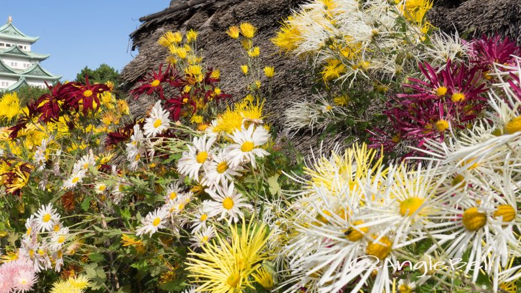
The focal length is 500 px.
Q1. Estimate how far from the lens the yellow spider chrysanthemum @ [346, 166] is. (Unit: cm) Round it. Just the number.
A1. 65

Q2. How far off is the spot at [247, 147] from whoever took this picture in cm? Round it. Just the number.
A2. 90

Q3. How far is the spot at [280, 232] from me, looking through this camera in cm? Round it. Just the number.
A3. 77

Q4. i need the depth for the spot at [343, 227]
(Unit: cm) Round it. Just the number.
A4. 50

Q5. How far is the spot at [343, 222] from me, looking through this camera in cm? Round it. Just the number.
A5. 50

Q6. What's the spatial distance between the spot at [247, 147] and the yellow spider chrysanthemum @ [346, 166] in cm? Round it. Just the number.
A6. 27

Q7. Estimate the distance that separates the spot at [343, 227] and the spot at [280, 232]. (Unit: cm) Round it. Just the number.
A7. 27

